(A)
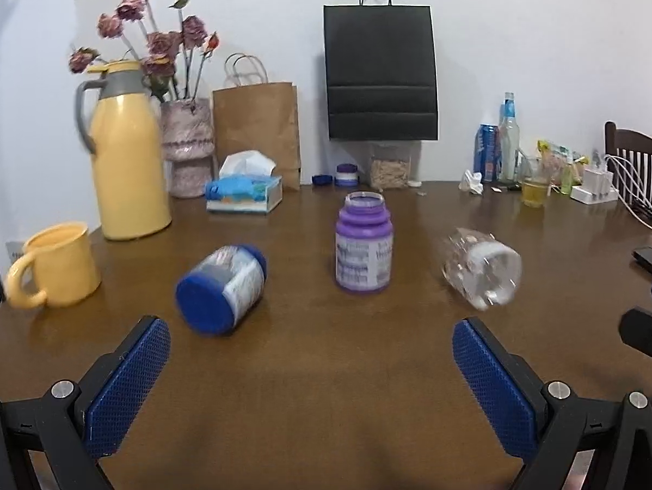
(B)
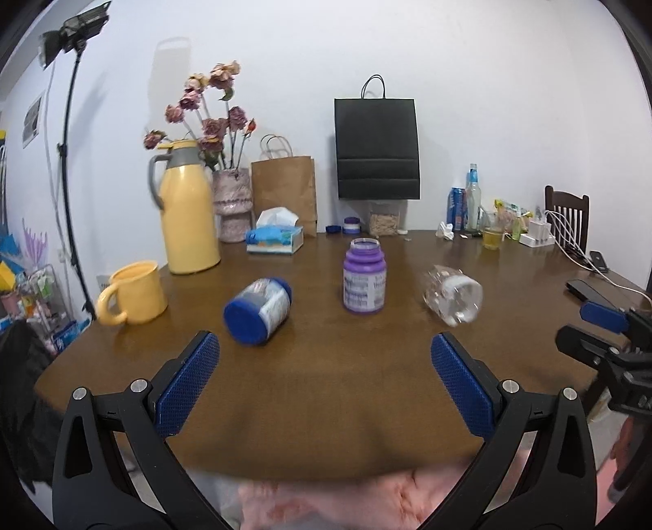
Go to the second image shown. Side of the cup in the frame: left.
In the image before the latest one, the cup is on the left.
